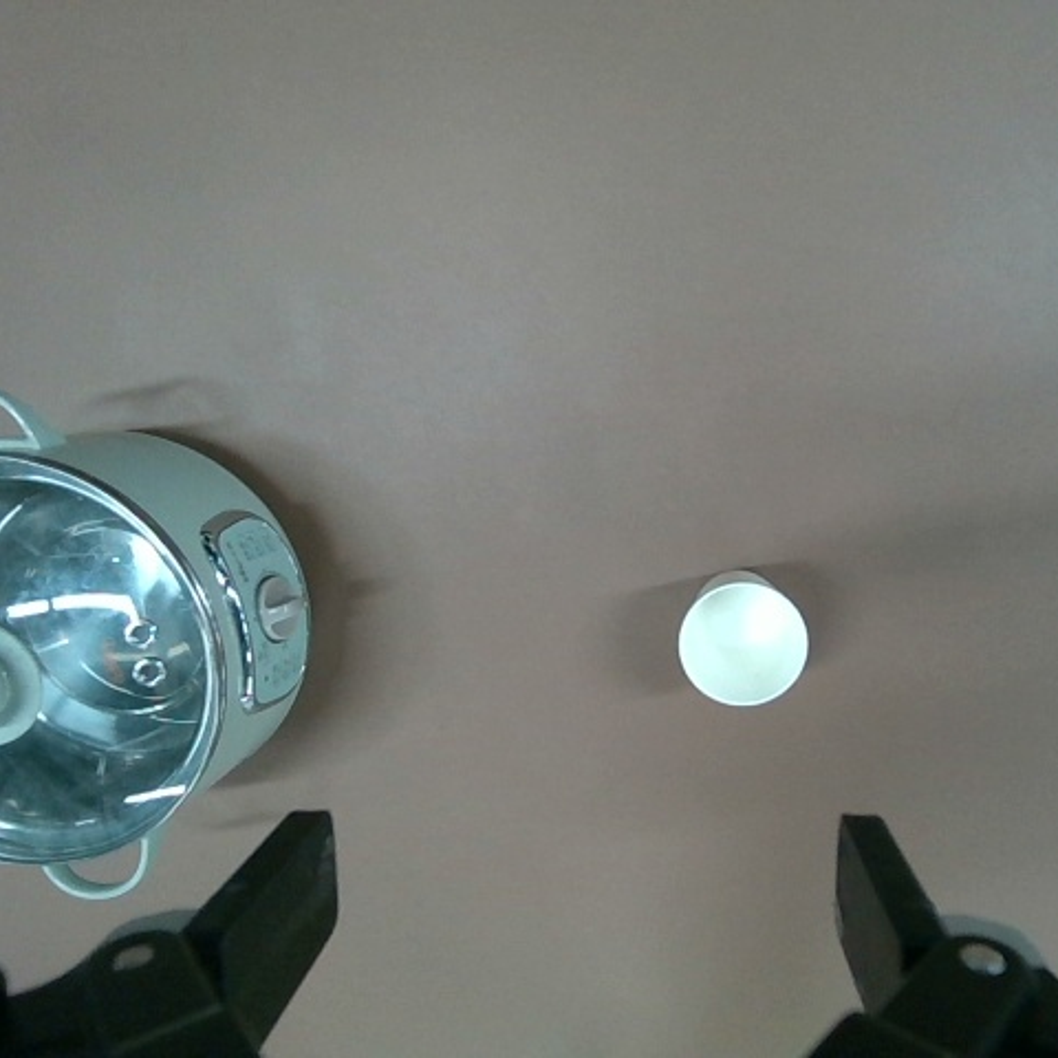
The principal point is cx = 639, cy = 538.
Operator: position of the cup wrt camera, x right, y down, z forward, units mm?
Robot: (63, 65, 521)
